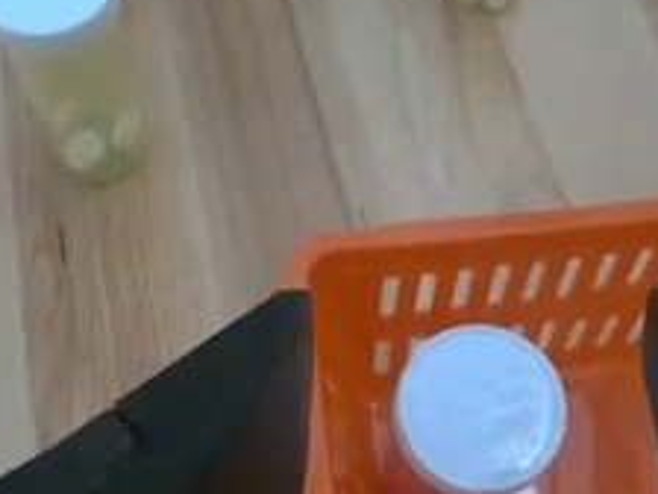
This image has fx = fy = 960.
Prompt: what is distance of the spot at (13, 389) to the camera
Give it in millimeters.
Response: 213 mm

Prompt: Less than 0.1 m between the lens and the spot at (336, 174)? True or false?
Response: false

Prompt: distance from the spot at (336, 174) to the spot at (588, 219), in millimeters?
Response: 82 mm

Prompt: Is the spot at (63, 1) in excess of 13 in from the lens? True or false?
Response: false

